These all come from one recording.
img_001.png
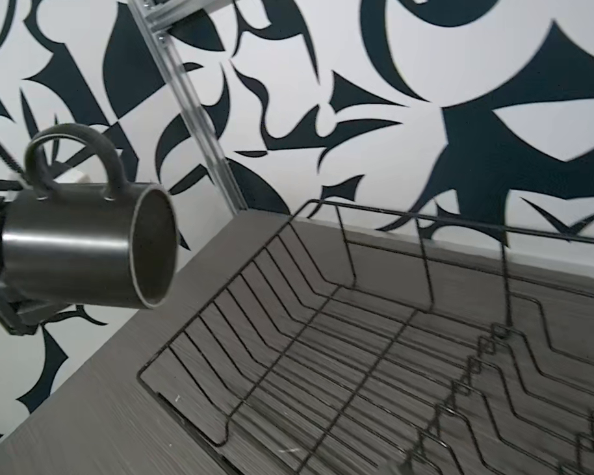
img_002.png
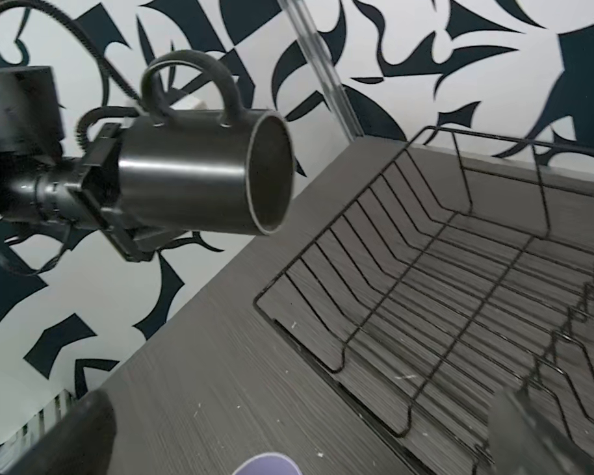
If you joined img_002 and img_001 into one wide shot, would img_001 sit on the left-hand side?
no

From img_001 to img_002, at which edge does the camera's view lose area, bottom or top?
top

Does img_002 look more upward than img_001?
no

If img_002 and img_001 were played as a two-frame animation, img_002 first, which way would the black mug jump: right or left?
left

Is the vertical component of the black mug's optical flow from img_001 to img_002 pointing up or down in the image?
up

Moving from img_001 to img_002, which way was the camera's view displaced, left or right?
left

